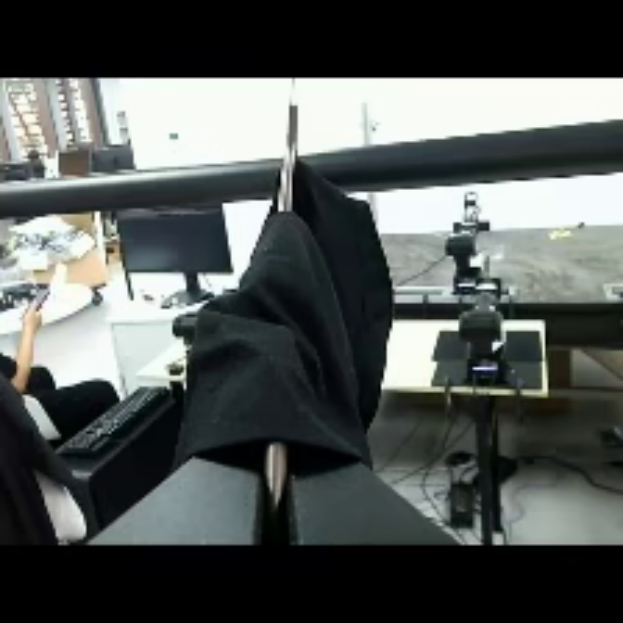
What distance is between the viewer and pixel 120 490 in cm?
221.1

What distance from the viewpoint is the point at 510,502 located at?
281.2cm

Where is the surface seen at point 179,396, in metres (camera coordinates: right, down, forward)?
(-0.348, 0.196, 2.443)

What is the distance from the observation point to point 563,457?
123.02 inches

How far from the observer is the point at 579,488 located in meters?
2.85

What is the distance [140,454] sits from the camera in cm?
229.3

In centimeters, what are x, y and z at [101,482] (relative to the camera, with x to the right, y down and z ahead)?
(-55.9, 45.5, 211.4)

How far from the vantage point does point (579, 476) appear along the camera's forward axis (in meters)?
2.94

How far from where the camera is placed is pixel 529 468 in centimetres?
306.1

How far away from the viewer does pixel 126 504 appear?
2244 mm

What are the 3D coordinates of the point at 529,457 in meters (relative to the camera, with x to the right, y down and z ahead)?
(1.286, 0.556, 3.161)

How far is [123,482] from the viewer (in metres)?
2.22

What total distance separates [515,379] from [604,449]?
1.72 m
